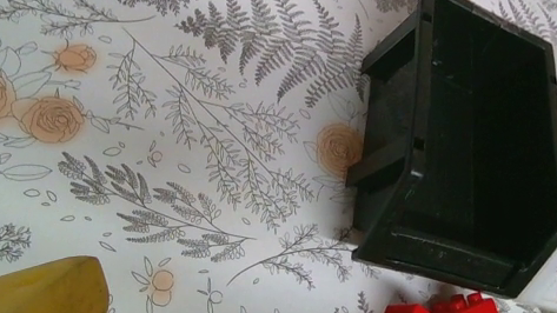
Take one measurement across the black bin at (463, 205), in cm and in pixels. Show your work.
Real size ≈ 18.2 cm
Edge pixels: (448, 281), (485, 11)
Apparent size = sqrt((485 - 448)^2 + (281 - 11)^2) = 273 px
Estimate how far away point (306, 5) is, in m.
0.35
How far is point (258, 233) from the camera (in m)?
0.27
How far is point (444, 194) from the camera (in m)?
0.34
